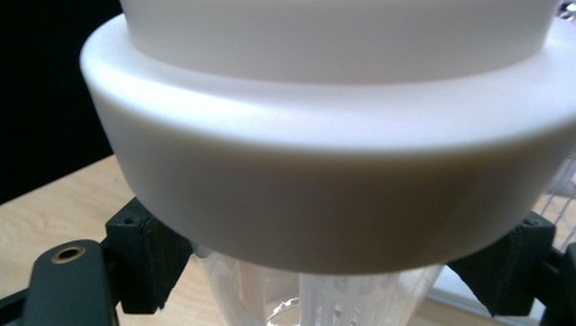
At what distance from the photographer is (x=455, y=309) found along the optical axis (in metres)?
0.261

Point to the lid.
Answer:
(326,136)

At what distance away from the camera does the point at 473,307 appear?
26.1 cm

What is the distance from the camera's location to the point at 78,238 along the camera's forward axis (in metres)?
0.330

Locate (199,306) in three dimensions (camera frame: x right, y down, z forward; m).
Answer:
(-0.078, 0.127, 0.259)

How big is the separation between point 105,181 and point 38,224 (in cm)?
10.3

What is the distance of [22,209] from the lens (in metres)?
0.373

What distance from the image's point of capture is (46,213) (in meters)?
0.367

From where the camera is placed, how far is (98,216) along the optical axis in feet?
1.196

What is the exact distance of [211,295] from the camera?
26.8 centimetres

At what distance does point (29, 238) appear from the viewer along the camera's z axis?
12.95 inches

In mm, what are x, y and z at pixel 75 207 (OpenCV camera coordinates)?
(-275, 58, 381)

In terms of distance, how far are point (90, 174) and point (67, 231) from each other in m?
0.141

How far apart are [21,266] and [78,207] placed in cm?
9.9
